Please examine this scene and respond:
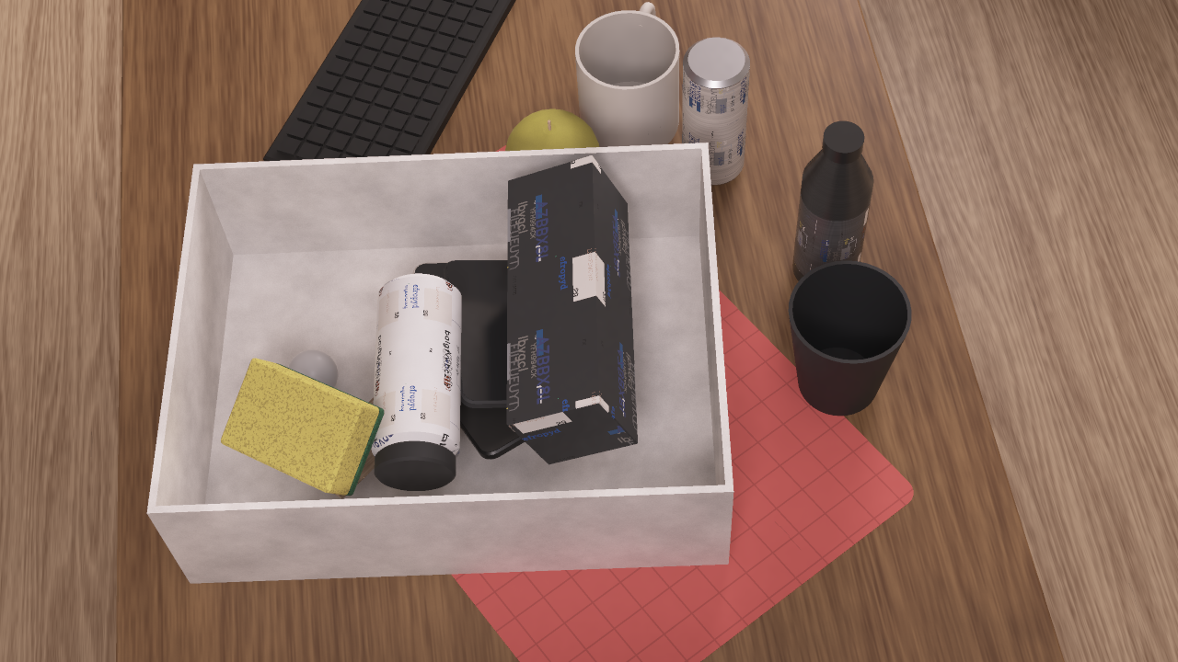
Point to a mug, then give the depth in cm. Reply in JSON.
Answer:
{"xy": [629, 62], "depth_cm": 144.6}

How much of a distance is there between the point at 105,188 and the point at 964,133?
3.841ft

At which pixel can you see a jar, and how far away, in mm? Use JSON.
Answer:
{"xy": [418, 382], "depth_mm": 1187}

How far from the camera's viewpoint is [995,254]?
2.142 meters

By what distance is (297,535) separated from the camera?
3.826 feet

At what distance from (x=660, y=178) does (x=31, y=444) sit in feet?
3.558

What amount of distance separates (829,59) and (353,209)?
0.451 metres

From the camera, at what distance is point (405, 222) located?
4.435 feet

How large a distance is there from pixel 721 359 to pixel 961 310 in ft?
3.270

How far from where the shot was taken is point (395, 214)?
134.3 cm

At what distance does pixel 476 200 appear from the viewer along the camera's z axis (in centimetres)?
132.9

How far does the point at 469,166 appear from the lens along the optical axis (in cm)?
129.1

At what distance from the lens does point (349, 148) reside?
56.08 inches

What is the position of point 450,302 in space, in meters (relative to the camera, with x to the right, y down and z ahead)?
(-0.103, -0.022, 1.233)

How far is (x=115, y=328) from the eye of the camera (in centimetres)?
213.8

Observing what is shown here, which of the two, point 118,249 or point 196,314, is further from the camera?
point 118,249

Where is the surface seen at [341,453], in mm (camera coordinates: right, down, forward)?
(-172, 86, 1155)

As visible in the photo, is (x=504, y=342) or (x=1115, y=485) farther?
(x=1115, y=485)

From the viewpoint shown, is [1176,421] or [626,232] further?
[1176,421]
